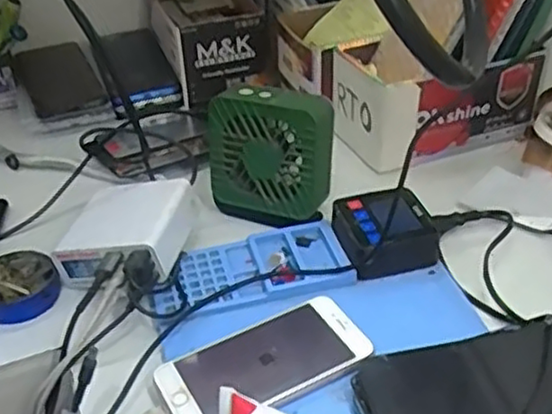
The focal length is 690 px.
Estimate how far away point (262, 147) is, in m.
0.533
